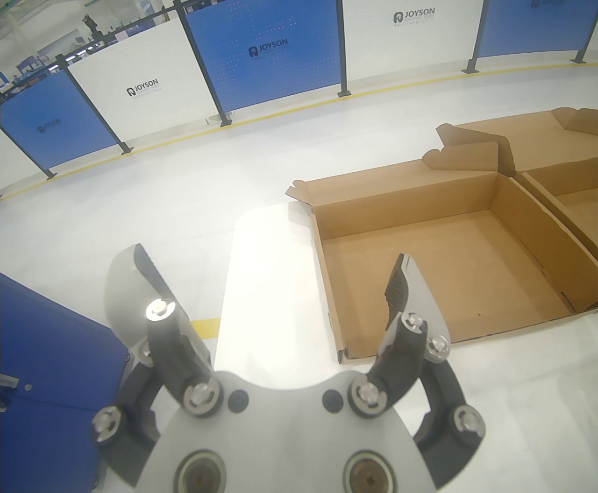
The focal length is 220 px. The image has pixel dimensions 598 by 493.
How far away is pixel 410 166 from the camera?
48.4 centimetres

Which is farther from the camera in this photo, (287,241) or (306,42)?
(306,42)

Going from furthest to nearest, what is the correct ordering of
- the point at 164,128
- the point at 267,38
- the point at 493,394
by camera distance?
the point at 164,128 → the point at 267,38 → the point at 493,394

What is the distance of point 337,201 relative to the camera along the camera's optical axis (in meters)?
0.369

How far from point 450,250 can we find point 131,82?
3531 mm

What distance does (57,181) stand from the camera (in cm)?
301.4

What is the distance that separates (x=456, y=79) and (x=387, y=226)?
3215mm

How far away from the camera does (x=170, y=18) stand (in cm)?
206.1

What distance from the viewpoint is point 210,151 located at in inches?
96.92

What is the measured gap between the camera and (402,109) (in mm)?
2140

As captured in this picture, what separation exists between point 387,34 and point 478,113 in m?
1.225

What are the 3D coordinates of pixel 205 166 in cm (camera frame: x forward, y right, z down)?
(225.3, -85.3, -81.4)

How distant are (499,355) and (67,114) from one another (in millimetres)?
4353

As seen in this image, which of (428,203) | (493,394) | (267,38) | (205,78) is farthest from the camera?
(205,78)

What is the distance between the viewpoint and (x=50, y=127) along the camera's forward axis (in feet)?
9.004

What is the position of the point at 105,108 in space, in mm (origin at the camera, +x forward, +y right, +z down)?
(2640, -2319, -1743)

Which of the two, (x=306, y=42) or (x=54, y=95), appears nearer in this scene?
(x=306, y=42)

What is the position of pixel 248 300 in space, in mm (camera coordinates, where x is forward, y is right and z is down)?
(363, -66, 89)

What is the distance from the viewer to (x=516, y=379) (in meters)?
0.226

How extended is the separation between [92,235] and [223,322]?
227.2 centimetres

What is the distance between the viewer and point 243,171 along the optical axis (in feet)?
6.696

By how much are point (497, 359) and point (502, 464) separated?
10.5 cm

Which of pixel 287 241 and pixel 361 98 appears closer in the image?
pixel 287 241
